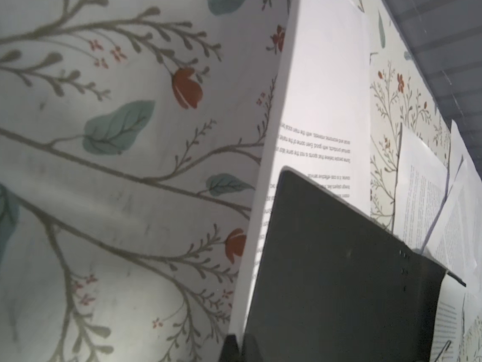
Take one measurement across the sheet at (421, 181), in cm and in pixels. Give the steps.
Real span ≈ 11.7 cm
Edges: (414, 249), (425, 144)
Span in the image = sqrt((425 - 414)^2 + (249 - 144)^2) = 106 px
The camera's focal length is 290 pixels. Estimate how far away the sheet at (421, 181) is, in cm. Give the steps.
Depth = focal length * real span / span in the image = 290 * 11.7 / 106 = 32.0 cm
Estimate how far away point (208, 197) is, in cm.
13.4
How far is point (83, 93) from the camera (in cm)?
9.9
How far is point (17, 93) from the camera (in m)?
0.087
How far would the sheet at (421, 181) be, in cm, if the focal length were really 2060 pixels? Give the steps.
Depth = focal length * real span / span in the image = 2060 * 11.7 / 106 = 227.4 cm
